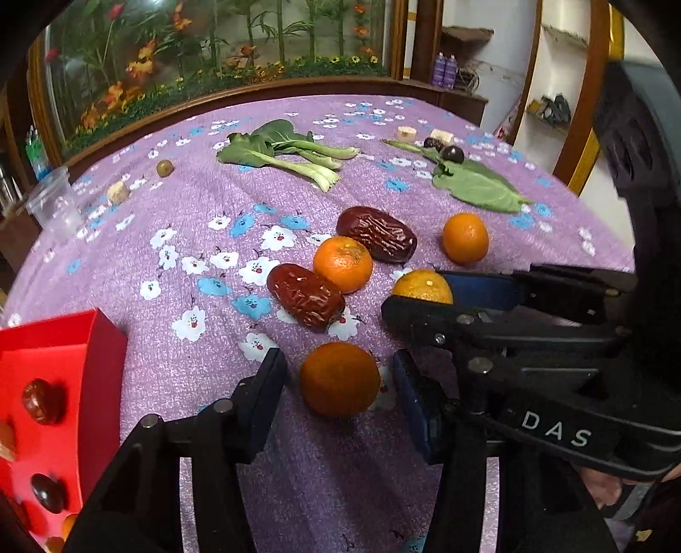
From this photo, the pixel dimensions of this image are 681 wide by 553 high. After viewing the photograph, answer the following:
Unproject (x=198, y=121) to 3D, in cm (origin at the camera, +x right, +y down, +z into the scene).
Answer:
(-29.1, -34.1, 40.2)

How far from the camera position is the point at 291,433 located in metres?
0.103

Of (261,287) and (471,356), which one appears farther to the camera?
(261,287)

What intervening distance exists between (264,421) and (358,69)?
147.6cm

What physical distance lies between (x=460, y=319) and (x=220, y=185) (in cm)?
24.3

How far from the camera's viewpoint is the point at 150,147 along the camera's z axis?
340 mm

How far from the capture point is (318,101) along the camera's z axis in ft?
1.505

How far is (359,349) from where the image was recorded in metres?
0.109

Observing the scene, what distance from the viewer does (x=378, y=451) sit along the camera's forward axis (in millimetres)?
99

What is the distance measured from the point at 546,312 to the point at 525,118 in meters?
1.344

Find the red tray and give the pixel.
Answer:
[47, 362]

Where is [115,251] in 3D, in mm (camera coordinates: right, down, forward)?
(-209, -33, 176)

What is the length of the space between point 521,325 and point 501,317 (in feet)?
0.033

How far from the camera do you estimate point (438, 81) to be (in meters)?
1.038

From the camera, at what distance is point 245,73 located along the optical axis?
82.9 cm

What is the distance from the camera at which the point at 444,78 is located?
3.299ft

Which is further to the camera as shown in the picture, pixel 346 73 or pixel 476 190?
pixel 346 73

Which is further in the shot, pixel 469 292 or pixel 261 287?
pixel 261 287
